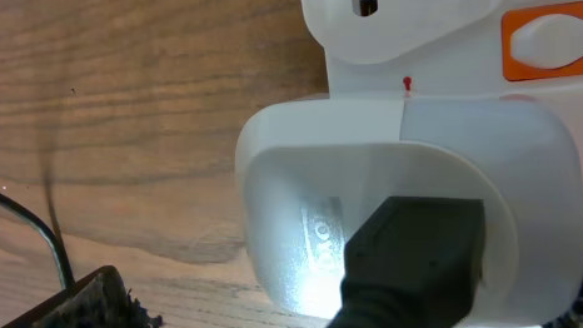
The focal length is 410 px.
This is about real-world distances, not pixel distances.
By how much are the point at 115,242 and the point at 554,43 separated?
19.7 cm

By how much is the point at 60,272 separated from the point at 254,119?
0.189 meters

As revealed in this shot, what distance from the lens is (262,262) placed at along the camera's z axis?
0.311 ft

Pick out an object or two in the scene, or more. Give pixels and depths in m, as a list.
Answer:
- white adapter (405,192): 0.071 m
- orange switch (553,41): 0.083 m

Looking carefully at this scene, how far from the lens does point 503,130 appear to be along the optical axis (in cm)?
6.7

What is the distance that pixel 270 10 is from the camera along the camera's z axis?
0.455 feet

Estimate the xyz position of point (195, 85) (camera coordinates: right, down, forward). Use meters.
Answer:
(-0.037, -0.031, 0.160)

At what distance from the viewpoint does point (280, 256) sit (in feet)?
0.299

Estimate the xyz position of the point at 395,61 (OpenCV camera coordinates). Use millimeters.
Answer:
(25, -24, 95)

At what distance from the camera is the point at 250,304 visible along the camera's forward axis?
17.9cm

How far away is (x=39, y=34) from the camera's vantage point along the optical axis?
0.614ft

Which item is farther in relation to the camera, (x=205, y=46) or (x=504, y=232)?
(x=205, y=46)

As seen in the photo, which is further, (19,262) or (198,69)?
(19,262)

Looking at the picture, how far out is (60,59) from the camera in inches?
7.31

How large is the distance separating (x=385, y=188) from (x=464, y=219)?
1.7 centimetres

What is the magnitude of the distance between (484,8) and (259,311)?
14.5 centimetres

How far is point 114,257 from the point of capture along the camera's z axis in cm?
20.7

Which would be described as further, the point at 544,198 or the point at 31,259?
the point at 31,259
